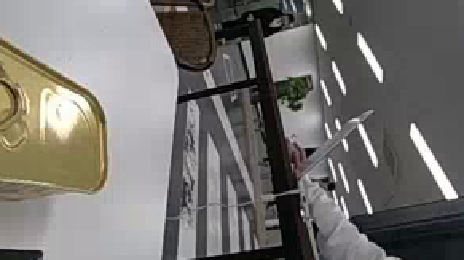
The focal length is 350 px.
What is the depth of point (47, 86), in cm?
15.7
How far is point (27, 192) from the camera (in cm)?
15.2
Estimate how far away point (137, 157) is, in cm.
34.9
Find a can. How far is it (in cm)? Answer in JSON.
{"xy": [23, 115], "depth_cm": 13.8}
